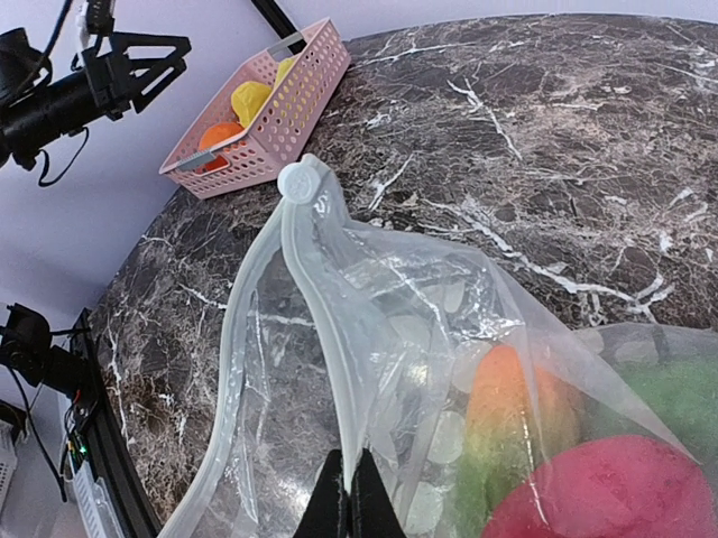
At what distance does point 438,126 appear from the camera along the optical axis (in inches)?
13.83

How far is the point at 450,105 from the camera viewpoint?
360 mm

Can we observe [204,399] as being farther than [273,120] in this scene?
No

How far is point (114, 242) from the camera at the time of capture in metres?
0.639

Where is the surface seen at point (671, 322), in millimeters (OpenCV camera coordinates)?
(177, 29, 157)

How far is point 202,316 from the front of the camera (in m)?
0.384

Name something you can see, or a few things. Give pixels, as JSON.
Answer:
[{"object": "zip-top bag", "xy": [338, 325]}]

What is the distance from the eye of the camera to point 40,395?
0.557 m

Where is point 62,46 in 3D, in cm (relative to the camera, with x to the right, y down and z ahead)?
(-50.4, -39.3, 46.4)

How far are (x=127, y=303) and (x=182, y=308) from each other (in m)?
0.174

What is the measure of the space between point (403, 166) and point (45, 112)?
1.160 ft

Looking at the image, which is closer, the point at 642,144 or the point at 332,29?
the point at 642,144

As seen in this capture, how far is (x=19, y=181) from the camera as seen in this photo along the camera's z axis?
485 mm

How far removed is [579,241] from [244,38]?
77.2 cm

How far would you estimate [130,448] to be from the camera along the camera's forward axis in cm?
33.3

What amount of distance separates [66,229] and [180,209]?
0.236 meters

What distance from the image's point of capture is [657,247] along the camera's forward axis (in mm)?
181

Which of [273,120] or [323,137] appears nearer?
[273,120]
